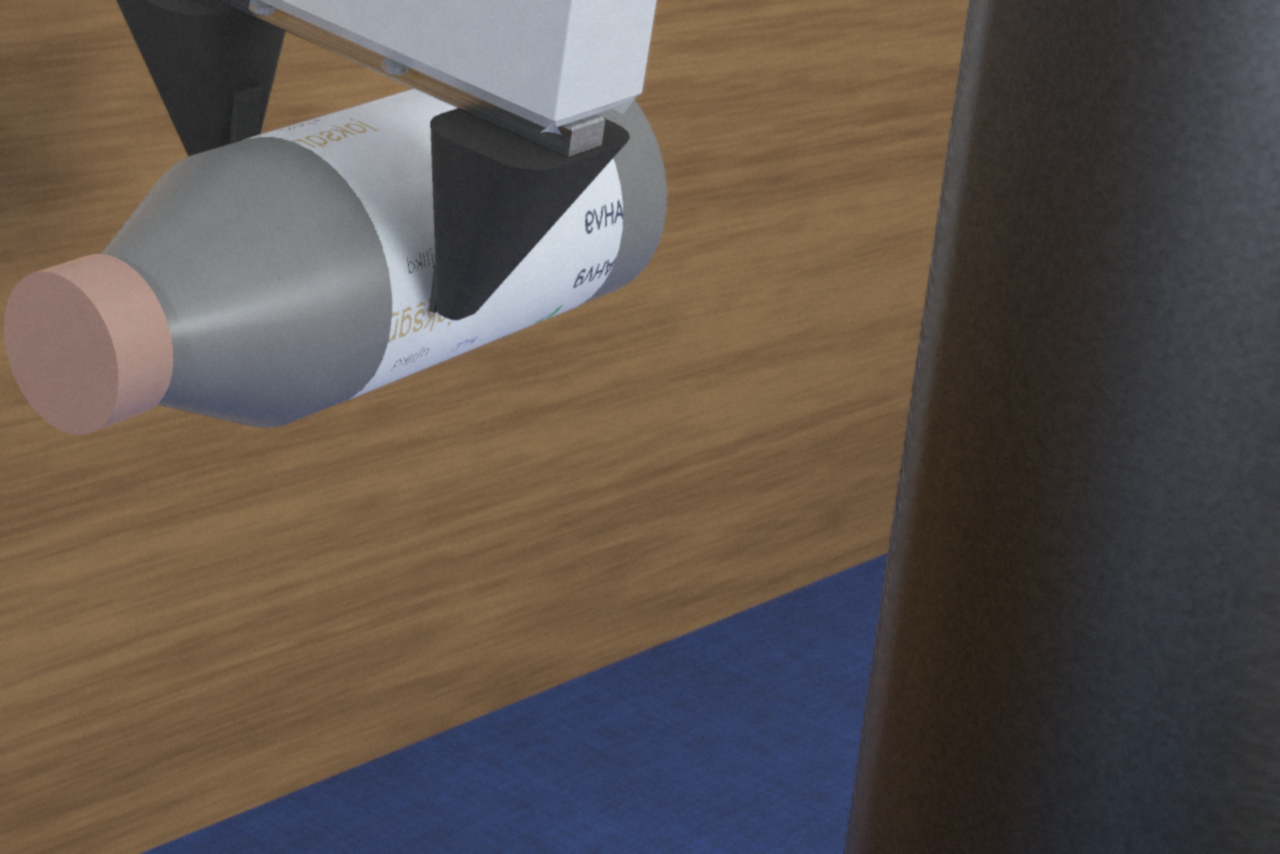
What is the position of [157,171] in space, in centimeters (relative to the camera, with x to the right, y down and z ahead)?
(-12.3, -6.5, 72.3)

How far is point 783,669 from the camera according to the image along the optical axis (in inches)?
39.56

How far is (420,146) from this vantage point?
1.796 ft

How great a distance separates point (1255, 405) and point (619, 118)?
1.247ft

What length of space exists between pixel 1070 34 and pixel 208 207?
0.31 m

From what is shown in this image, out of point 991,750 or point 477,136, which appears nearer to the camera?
point 991,750

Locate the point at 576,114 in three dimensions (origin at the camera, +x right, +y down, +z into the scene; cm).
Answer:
(-1.1, -5.5, 50.0)

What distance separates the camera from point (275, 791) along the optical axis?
855 mm

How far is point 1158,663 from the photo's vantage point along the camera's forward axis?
0.22m

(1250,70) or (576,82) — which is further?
(576,82)

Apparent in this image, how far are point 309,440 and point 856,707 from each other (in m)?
0.26

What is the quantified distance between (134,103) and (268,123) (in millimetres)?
50

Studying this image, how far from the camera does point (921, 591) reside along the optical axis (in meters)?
0.24

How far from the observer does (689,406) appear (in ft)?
3.17

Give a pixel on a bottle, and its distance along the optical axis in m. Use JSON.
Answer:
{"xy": [302, 275], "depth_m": 0.517}

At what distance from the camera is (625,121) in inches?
23.11

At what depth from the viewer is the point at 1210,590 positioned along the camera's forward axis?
0.717 ft
